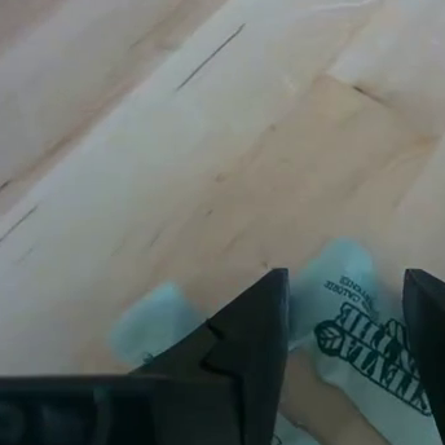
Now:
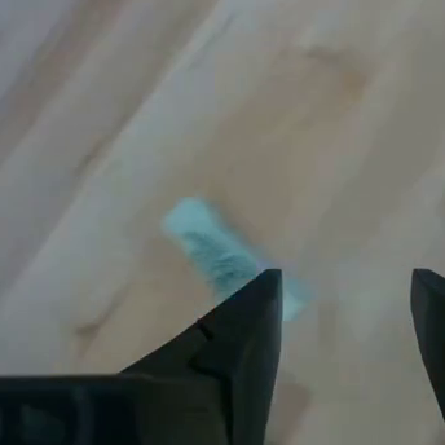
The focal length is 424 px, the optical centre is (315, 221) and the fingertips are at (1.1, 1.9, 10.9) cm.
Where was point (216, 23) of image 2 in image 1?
[221, 34]
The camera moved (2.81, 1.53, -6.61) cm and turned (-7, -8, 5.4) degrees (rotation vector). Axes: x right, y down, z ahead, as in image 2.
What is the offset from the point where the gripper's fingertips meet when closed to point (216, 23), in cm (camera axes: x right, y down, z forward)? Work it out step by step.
Match in image 1: (221, 34)
Lens distortion: small
Without the rotation = (221, 34) rotated by (7, 8, -5.4) degrees = (258, -19)
Disparity in x = 258 - 216 = 42 px
Pixels from centre = 258 - 315 = -57 px
Depth = (focal length * move right - pixels from centre * move ahead) / disparity = (424 * 2.81 - (-57) * (-6.61)) / 42 = (1191.44 - 376.77) / 42 = 814.67 / 42 = 19.4 cm
Right of the camera = (x - centre x) * depth / focal length = (216 - 315) * 19.4 / 424 = -4.5 cm
Down from the camera = (y - centre y) * depth / focal length = (23 - 221) * 19.4 / 424 = -9.1 cm
From the fingertips = (right, down, depth) - fingertips = (-4.5, -9.1, 19.4) - (1.1, 1.9, 10.9) = (-5.6, -11.0, 8.5) cm
Would closing now pinch that exact spot? no
